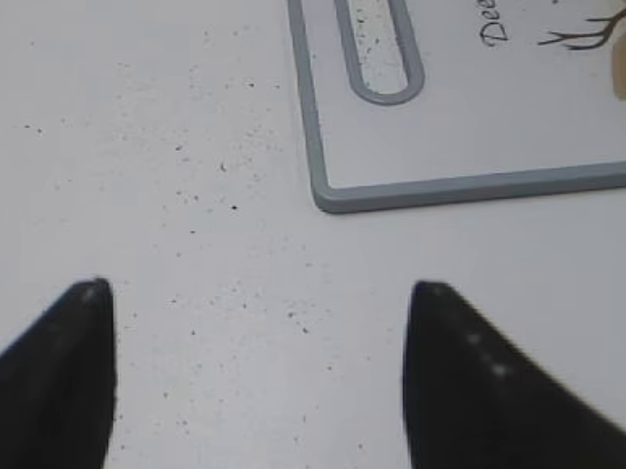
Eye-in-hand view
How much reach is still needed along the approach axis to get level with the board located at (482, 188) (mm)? Around 248 mm to go.
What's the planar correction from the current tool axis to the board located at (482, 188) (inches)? Move 4.3 in right and 3.4 in down.
